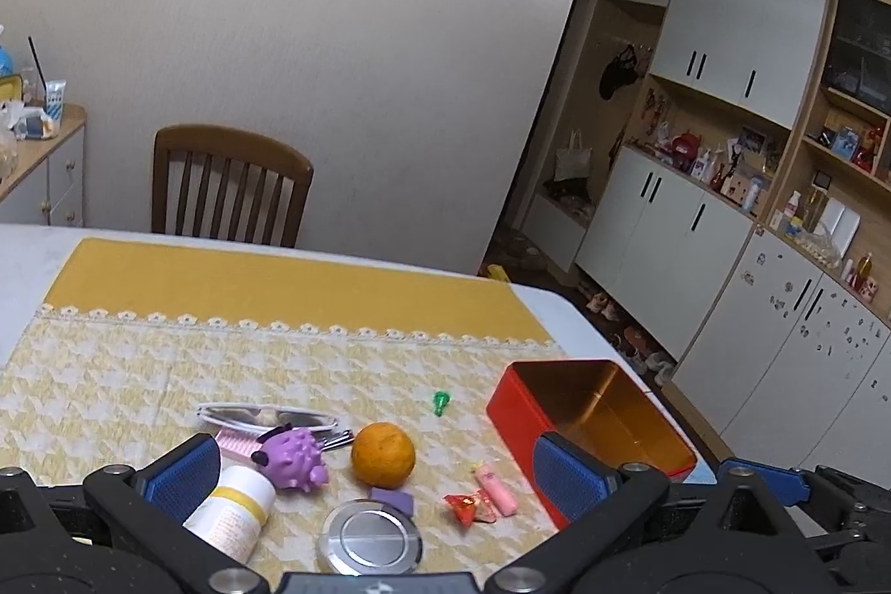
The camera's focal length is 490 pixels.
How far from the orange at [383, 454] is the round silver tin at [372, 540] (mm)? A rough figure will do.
72 millimetres
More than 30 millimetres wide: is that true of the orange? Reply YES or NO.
YES
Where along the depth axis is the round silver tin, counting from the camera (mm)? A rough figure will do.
327 millimetres
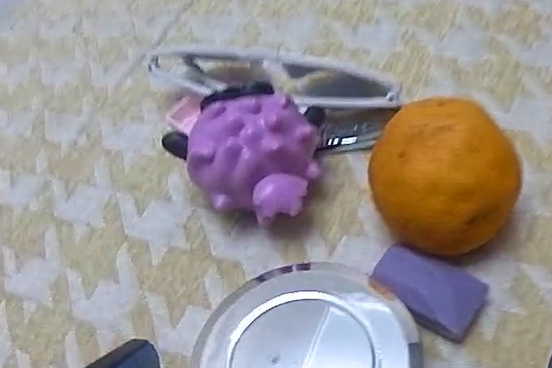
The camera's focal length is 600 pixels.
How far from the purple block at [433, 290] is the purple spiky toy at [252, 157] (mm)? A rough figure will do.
80 millimetres
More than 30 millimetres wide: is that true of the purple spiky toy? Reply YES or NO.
YES
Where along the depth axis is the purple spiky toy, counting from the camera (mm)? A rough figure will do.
216 millimetres
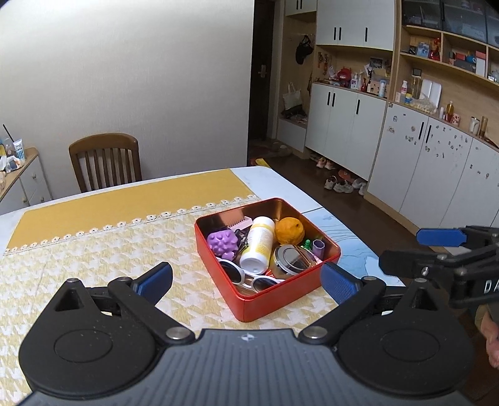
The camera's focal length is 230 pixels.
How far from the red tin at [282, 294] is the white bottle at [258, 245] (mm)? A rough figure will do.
89 millimetres
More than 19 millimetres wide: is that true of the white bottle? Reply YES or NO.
YES
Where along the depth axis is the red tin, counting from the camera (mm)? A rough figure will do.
302 millimetres
